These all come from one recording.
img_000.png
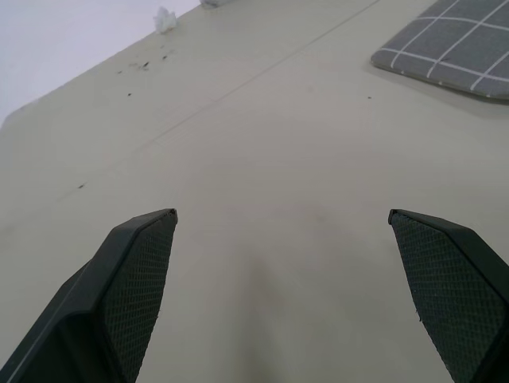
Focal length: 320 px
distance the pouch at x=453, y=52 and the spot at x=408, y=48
about 3.6cm
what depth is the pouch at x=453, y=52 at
about 23.9cm
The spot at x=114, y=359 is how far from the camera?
about 6.1cm
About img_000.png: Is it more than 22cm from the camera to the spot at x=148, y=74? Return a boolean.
true
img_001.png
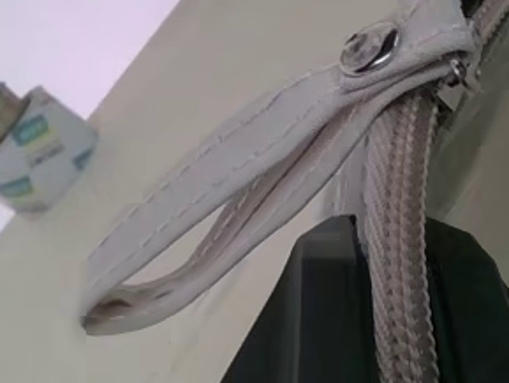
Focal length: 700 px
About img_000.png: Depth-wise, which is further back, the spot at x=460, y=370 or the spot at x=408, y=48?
the spot at x=408, y=48
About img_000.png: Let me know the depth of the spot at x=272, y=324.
about 14.1cm
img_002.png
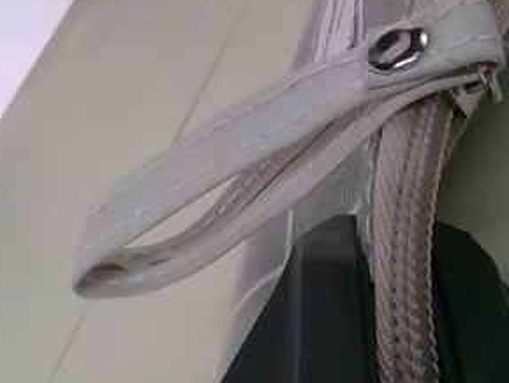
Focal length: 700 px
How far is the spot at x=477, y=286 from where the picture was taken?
about 7.0cm
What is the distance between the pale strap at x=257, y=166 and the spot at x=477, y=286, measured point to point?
about 3.7cm
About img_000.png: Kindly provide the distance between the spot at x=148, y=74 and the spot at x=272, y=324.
about 46.8cm
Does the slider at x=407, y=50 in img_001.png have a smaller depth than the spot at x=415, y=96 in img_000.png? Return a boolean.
true
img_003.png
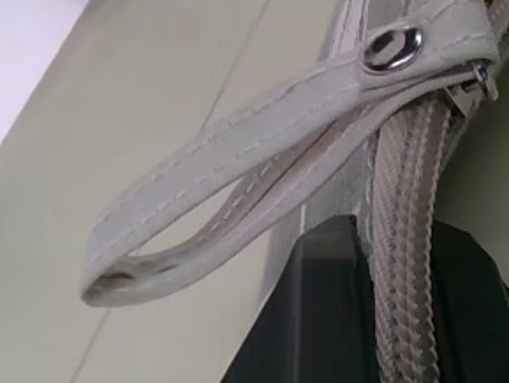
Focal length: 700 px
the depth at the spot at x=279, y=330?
about 6.9cm
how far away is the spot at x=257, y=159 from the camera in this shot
about 8.6cm
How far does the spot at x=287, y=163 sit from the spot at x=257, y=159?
about 0.8cm
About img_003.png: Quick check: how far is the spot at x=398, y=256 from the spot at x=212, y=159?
about 3.1cm
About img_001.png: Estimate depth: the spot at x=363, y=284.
about 7.3cm
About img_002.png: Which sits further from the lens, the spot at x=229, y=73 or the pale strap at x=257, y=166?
the spot at x=229, y=73
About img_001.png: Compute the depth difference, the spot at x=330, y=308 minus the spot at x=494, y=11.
about -2.4cm
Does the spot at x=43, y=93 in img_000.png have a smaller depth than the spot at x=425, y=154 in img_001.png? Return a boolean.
false
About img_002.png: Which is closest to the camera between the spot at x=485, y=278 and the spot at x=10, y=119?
the spot at x=485, y=278
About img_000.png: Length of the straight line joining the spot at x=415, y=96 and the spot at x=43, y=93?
about 66.3cm
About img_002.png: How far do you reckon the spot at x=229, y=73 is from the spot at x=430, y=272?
about 26.8cm
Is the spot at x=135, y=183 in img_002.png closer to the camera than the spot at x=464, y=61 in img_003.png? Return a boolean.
false
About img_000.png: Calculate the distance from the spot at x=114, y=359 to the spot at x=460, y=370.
about 7.2cm
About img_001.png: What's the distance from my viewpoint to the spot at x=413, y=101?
about 7.9cm
